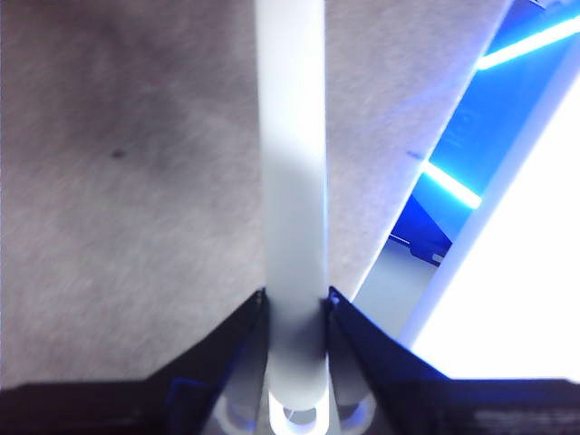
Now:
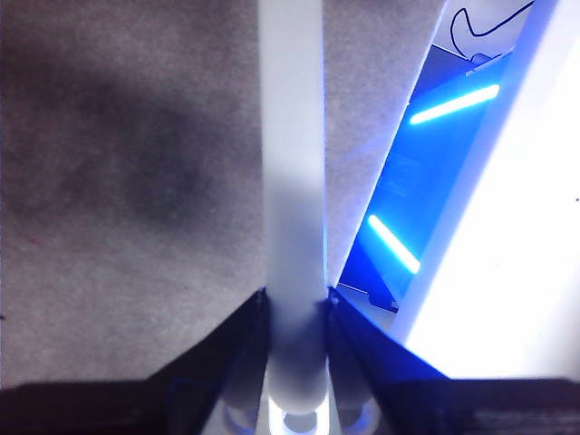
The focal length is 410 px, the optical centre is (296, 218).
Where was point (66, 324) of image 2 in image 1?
[177, 168]
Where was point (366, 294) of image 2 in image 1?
[408, 245]
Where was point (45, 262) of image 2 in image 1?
[164, 105]
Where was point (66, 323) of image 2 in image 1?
[177, 166]
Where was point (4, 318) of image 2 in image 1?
[123, 156]
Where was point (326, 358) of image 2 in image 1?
moved
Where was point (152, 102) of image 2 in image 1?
out of view
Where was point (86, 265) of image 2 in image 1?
[200, 111]
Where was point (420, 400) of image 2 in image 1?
on the gripper
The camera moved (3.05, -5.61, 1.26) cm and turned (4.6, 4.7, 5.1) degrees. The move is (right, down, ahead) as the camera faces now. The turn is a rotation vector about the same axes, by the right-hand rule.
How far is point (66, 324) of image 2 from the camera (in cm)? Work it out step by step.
In image 1: (177, 168)
Lens distortion: small
Corrected for the turn = (177, 168) rotated by (-4.6, -4.7, -5.1) degrees = (138, 213)
Disparity in y = 213 - 324 = -111 px
Pixels from centre = 213 - 218 = -5 px
Depth = (focal length * move down - pixels from centre * move ahead) / disparity = (410 * (-5.61) - (-5) * 1.26) / (-111) = (-2300.1 - (-6.3)) / (-111) = -2293.8 / (-111) = 20.7 cm
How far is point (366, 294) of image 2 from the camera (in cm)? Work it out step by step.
In image 1: (408, 245)
Lens distortion: small
Corrected for the turn = (408, 245) rotated by (-4.6, -4.7, -5.1) degrees = (377, 269)
Disparity in y = 269 - 294 = -25 px
Pixels from centre = 269 - 218 = 51 px
Depth = (focal length * move down - pixels from centre * move ahead) / disparity = (410 * (-5.61) - 51 * 1.26) / (-25) = (-2300.1 - 64.26) / (-25) = -2364.36 / (-25) = 94.6 cm
